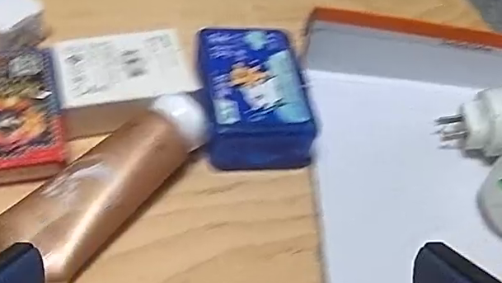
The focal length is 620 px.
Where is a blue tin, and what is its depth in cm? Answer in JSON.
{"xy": [251, 94], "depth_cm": 33.7}
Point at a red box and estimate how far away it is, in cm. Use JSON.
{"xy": [8, 115], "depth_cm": 31.8}
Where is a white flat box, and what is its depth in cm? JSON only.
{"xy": [121, 68], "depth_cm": 34.7}
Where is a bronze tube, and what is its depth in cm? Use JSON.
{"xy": [100, 199], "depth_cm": 28.6}
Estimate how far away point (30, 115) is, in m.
0.32
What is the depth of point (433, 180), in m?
0.35
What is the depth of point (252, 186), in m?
0.33
